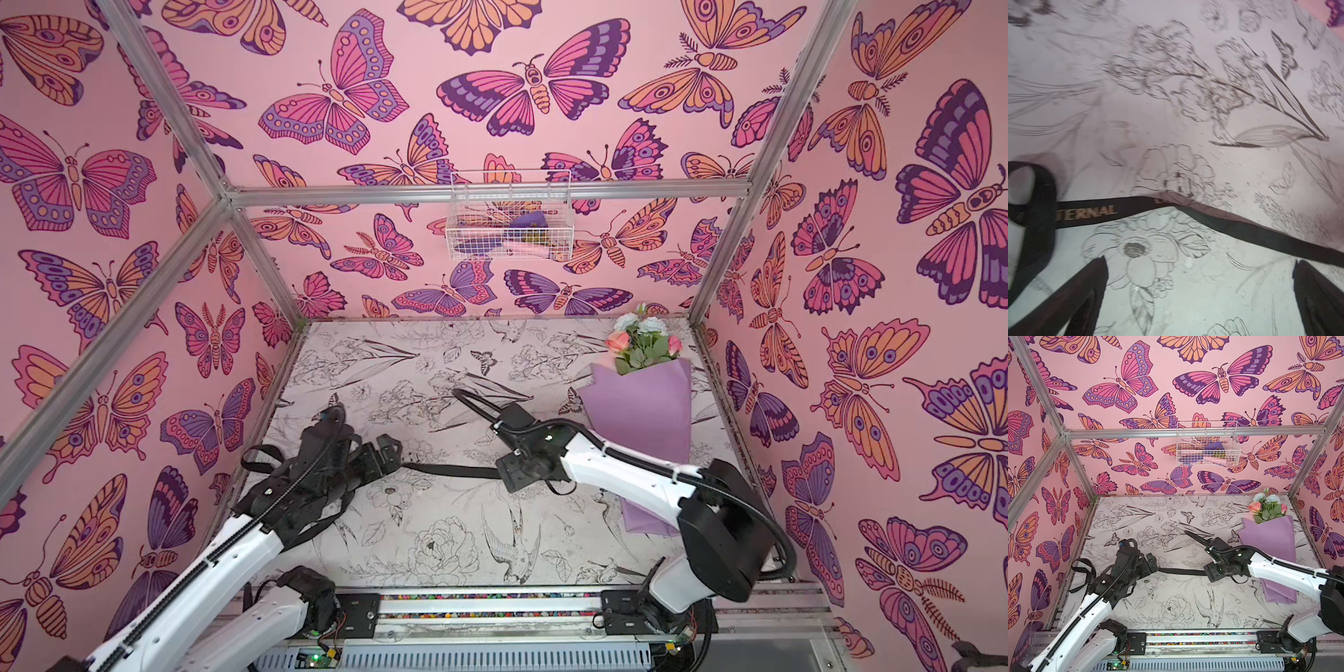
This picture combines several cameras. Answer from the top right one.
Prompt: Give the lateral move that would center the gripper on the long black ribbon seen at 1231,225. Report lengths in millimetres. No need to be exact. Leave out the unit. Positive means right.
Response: 47

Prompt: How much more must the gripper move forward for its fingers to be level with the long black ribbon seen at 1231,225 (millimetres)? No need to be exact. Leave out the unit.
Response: 135

